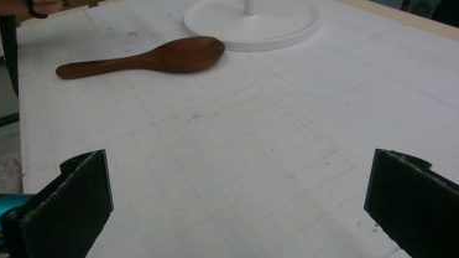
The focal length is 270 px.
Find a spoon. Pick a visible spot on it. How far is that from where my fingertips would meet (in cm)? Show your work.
Where the fingertips would meet: at (230, 164), depth: about 11.2 cm
Spoon: at (188, 55), depth: about 33.2 cm
Forward = object depth - fingertip depth = 33.2 - 11.2 = 22.0 cm
Right of the fingertips: about -3.4 cm
Down from the fingertips: about -12.1 cm
Total distance = sqrt(forward^2 + right^2 + down^2) = sqrt(22.0^2 + (-3.4)^2 + (-12.1)^2) = 25.3 cm
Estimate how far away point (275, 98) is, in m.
0.279
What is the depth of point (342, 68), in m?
0.308
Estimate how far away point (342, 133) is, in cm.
23.7
